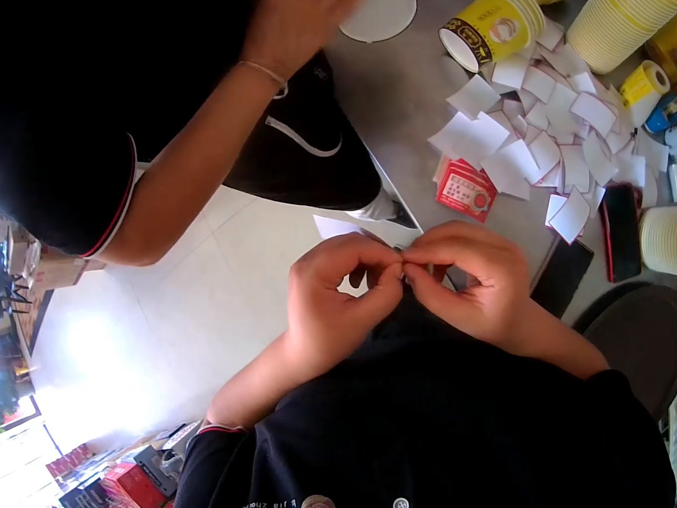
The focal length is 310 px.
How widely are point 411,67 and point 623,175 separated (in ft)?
1.374

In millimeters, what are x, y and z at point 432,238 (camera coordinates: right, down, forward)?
(67, -11, 213)

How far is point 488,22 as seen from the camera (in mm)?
300

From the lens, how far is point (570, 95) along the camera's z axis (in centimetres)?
36.0

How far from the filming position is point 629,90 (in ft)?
0.936

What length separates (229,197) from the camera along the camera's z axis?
161.7 cm

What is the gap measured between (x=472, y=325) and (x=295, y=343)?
132 millimetres

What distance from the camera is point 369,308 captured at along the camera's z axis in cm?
20.6

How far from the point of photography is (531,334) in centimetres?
20.9

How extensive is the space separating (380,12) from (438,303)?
0.955 feet

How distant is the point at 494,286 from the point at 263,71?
26.4cm

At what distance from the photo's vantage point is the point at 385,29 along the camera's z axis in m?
0.268

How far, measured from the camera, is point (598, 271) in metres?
0.371

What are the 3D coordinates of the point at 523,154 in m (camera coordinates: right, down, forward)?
(0.268, -0.145, 0.374)

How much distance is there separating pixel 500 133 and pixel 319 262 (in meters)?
0.349

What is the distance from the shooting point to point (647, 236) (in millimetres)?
334

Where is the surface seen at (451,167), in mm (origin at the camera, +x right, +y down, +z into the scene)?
(164, -127, 415)

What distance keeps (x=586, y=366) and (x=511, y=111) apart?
381 mm
